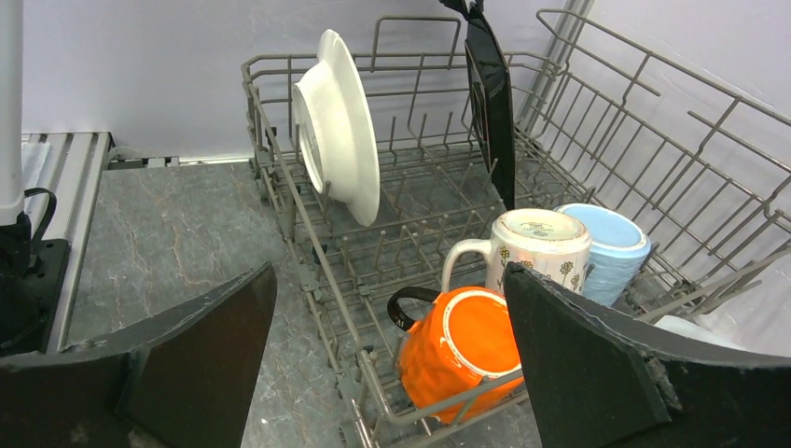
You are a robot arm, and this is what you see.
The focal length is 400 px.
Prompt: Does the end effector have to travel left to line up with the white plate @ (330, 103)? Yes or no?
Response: yes

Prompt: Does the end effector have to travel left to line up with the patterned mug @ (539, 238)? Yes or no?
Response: no

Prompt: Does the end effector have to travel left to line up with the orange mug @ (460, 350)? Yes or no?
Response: no

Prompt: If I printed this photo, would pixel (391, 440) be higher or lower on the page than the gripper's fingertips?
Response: lower

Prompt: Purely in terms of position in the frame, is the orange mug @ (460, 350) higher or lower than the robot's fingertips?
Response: lower

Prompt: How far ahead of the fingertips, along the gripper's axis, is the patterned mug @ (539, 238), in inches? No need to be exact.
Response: 5

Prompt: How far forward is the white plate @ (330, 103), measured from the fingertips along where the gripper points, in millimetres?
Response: 235

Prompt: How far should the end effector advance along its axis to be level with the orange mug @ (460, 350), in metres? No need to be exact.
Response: 0.03

